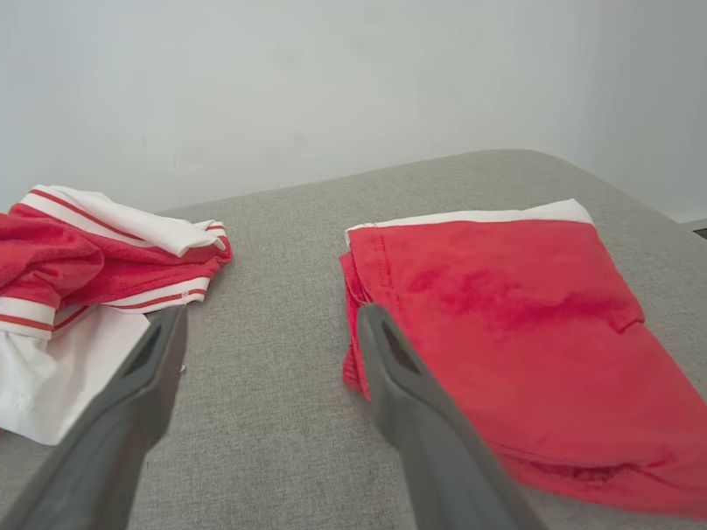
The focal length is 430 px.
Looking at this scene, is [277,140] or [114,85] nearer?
[114,85]

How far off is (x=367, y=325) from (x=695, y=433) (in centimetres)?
16.6

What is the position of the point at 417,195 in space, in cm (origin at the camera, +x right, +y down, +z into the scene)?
(5.8, -6.3, 40.9)

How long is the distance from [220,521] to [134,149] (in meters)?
0.515

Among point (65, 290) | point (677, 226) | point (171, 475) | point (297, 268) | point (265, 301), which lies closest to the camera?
point (171, 475)

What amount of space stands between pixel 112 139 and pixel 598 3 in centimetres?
66.2

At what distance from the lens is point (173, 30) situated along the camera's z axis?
19.19 inches

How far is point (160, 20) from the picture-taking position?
47.8cm

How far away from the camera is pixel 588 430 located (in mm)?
176

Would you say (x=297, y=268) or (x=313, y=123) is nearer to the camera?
(x=297, y=268)

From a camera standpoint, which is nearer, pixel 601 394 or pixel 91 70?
pixel 601 394

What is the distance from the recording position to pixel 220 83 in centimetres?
53.3

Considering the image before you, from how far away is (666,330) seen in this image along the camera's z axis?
26.6cm

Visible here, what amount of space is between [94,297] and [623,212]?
41.1 centimetres

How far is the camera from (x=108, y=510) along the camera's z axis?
5.7 centimetres

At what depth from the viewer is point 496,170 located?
0.454m

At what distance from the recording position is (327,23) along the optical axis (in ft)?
1.734

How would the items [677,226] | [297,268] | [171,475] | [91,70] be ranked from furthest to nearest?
[91,70]
[677,226]
[297,268]
[171,475]

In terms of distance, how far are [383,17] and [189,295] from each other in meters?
0.443

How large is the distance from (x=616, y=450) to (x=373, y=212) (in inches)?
9.93

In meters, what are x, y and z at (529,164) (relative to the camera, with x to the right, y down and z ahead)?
(0.179, -0.103, 0.476)

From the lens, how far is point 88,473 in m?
0.057

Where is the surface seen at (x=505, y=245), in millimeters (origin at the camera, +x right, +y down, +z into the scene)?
(82, -11, 252)
